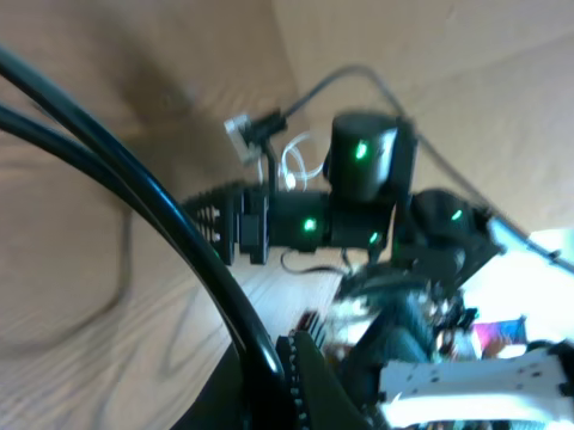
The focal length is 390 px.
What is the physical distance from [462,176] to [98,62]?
800mm

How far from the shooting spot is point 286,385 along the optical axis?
0.073 meters

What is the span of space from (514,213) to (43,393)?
0.957 meters

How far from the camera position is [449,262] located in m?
0.304

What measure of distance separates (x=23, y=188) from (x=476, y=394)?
479 mm

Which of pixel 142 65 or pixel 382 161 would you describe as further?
pixel 142 65

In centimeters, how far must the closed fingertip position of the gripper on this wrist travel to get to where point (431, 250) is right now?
23.9

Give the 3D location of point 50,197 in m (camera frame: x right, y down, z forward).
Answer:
(-0.196, -0.014, 0.314)

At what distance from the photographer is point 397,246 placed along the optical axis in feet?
1.041

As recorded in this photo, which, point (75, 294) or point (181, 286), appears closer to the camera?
point (75, 294)

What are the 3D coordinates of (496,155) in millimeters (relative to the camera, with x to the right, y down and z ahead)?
(466, -132, 875)

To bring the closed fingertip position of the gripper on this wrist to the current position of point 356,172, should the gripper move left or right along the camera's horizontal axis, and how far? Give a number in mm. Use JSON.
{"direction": "right", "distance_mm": 57}

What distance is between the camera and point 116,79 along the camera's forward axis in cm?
40.9

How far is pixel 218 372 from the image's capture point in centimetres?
7.1

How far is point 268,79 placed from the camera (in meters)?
0.799

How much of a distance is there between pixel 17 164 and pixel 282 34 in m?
0.773

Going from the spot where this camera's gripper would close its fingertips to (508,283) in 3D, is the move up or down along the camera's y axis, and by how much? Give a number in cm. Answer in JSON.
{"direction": "down", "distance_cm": 2.4}

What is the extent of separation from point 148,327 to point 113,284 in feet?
0.199

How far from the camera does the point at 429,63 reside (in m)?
0.852

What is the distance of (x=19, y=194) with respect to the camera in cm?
29.1

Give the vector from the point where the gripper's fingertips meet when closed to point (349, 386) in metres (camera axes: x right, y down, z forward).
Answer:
(0.084, 0.186, 0.403)

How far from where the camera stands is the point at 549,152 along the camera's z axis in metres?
0.839

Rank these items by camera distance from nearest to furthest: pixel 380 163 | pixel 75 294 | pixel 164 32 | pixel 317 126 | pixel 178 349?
pixel 380 163 < pixel 75 294 < pixel 178 349 < pixel 164 32 < pixel 317 126

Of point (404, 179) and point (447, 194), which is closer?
point (404, 179)

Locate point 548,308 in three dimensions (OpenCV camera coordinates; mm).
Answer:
(225, 81, 339)

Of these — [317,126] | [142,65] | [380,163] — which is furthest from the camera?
[317,126]

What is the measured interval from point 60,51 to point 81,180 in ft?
0.404
